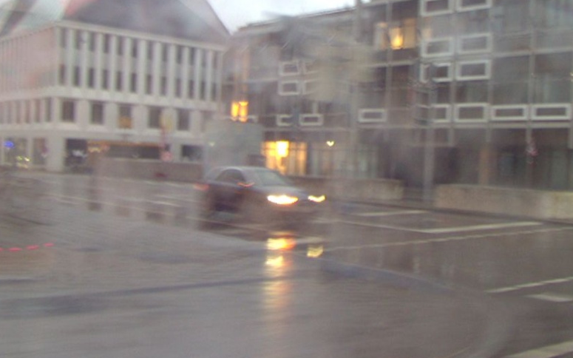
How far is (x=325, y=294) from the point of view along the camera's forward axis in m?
8.79

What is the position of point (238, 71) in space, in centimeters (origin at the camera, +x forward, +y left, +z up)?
(6335, 417, 894)

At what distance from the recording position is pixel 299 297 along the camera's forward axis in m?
8.55

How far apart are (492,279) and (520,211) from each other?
12246mm

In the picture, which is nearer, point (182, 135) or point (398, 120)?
point (398, 120)

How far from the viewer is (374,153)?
2163 inches

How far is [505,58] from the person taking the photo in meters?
44.3

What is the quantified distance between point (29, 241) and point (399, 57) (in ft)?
130

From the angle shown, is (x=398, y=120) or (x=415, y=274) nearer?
(x=415, y=274)

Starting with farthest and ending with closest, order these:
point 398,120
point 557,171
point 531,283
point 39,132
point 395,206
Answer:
point 39,132 → point 557,171 → point 398,120 → point 395,206 → point 531,283

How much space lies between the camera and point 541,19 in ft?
140

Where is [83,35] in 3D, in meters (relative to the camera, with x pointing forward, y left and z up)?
(67.22, 18.79, 12.76)

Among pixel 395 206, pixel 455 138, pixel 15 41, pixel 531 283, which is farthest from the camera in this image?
pixel 15 41

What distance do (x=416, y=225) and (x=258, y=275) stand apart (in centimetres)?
941

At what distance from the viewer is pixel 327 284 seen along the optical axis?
9.68 metres

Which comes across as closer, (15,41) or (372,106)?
(372,106)

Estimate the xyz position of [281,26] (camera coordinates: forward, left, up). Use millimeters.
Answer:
(10775, 79, 2137)

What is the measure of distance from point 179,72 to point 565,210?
56.7 meters

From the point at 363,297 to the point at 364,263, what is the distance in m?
2.93

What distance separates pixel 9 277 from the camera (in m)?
8.88

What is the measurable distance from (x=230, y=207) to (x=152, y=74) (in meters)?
54.8

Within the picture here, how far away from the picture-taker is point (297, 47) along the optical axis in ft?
35.8

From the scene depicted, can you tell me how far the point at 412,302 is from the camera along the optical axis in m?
8.64
